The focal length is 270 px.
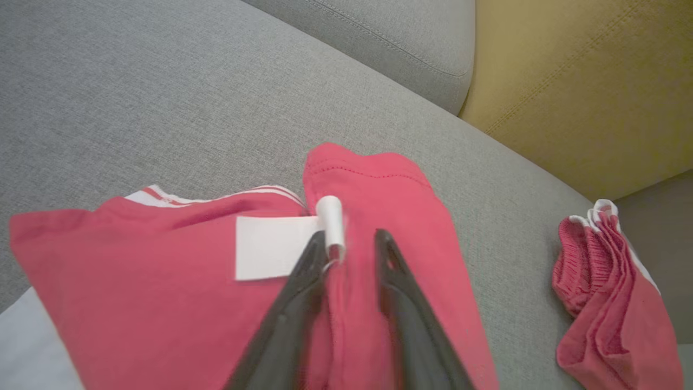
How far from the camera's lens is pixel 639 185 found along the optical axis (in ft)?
1.379

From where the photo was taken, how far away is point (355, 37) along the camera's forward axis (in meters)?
0.405

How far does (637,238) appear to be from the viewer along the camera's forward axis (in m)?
0.433

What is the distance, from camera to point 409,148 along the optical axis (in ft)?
0.801

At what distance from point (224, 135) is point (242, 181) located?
0.127 feet

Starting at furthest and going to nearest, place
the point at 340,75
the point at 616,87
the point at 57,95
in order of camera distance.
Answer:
the point at 616,87, the point at 340,75, the point at 57,95

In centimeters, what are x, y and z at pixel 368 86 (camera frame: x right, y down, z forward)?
(2.2, -13.4, 27.4)

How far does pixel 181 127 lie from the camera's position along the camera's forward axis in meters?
0.174

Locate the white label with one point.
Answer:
[270,246]

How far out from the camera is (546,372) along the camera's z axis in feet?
0.649

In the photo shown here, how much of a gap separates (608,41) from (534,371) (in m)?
0.373

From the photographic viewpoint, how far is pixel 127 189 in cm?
14.7

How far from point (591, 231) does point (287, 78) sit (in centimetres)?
30.0

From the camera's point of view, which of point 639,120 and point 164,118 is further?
point 639,120

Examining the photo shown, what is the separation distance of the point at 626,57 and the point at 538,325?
0.331 m

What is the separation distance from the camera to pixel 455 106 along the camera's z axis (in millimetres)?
470

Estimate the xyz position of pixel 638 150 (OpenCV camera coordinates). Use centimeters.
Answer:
(42.3, -9.6, 36.7)

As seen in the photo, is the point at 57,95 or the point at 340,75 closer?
the point at 57,95
